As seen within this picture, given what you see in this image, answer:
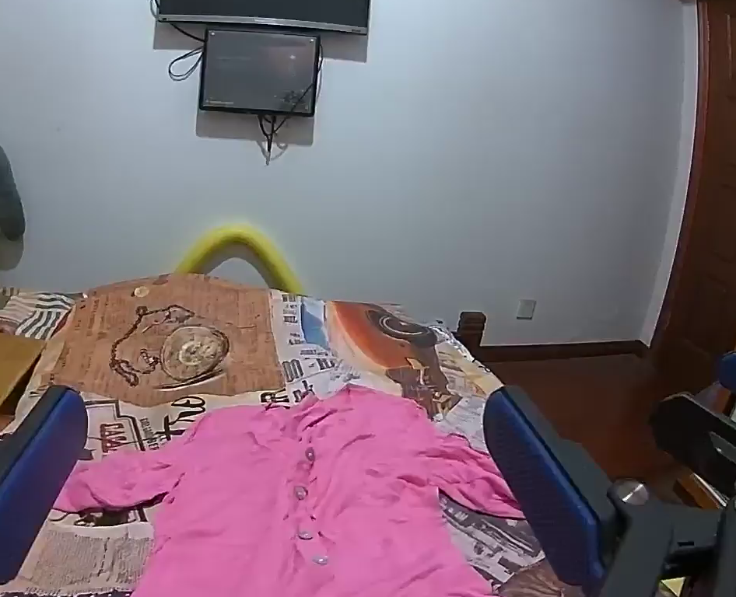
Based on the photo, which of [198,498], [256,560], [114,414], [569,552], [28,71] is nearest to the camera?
[569,552]

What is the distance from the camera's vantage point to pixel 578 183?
196.0 centimetres

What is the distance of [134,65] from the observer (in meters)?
1.39

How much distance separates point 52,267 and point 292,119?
43.37 inches

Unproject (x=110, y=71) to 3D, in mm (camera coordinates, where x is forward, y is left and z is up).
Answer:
(1376, 894, 806)

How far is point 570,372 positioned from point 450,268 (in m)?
0.83

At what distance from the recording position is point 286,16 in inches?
54.87

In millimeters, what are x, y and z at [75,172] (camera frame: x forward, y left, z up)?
(1470, 1063, 456)

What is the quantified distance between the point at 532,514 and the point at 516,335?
2173 millimetres

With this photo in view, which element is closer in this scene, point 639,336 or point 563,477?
point 563,477

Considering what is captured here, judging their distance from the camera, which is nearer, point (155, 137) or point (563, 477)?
point (563, 477)

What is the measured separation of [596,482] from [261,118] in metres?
1.68

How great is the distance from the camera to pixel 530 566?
425 mm

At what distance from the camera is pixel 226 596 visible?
1.036 feet

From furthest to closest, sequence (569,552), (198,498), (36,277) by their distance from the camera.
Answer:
1. (36,277)
2. (198,498)
3. (569,552)

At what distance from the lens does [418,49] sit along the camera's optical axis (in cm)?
160.4

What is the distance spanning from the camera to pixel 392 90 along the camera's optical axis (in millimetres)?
1638

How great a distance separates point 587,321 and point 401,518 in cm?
207.5

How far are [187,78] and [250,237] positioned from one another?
628 millimetres

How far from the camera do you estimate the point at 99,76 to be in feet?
4.50

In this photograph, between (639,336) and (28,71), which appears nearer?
(28,71)

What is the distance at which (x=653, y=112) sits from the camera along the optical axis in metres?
1.94

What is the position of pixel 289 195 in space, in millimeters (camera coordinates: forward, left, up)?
(1693, 280, 374)
